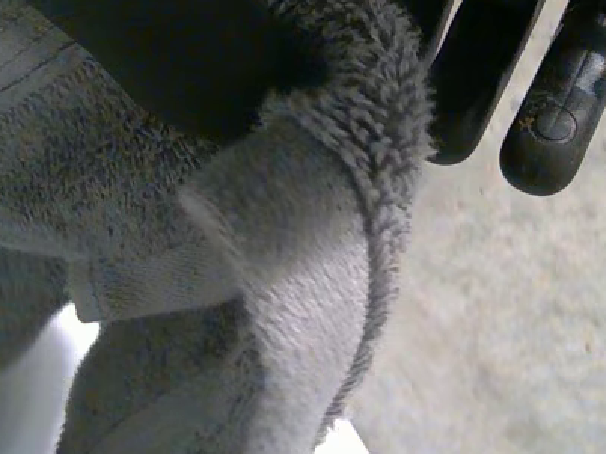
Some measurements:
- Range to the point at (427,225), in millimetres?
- Close to 651 millimetres.
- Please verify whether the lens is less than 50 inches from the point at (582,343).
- yes
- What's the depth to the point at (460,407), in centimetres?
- The camera is 64.2 centimetres from the point at (460,407).
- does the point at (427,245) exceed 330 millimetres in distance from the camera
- yes
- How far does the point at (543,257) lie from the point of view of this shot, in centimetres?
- The camera is 60.8 centimetres from the point at (543,257).
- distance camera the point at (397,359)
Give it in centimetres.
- Depth: 66.6 centimetres.
